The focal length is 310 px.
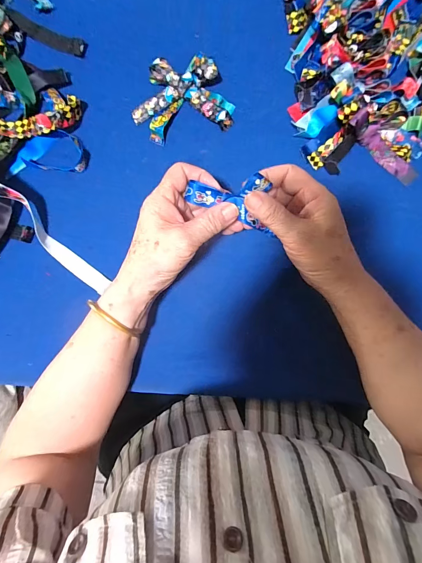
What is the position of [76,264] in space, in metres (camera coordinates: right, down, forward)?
(-0.169, -0.021, 0.384)

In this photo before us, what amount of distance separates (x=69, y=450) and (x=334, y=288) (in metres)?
0.307

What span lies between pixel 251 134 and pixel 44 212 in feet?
0.917

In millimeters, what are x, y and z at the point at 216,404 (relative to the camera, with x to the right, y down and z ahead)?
(7, 158, 393)

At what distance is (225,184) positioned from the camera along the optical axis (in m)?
0.384

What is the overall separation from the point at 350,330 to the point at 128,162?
0.328 m

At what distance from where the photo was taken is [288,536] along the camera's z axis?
0.629 ft

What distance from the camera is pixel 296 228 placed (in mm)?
276

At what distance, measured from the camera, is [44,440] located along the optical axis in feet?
0.978

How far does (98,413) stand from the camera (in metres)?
0.316

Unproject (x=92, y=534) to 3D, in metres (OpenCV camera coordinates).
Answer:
(-0.076, 0.163, 0.197)

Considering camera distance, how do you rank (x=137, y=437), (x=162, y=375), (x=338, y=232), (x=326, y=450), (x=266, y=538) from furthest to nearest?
(x=137, y=437), (x=162, y=375), (x=338, y=232), (x=326, y=450), (x=266, y=538)

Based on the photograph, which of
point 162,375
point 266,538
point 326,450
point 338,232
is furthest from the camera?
point 162,375

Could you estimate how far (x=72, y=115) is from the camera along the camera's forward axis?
37.8 cm

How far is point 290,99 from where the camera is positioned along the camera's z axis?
38.4cm

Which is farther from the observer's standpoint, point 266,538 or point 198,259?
point 198,259

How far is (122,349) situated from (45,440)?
0.112m

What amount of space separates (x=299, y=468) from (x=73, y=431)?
0.721 ft

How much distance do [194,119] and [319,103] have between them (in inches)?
6.12

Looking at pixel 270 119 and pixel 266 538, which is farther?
pixel 270 119

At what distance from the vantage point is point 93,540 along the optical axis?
0.193 meters

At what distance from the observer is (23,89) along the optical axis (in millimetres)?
378
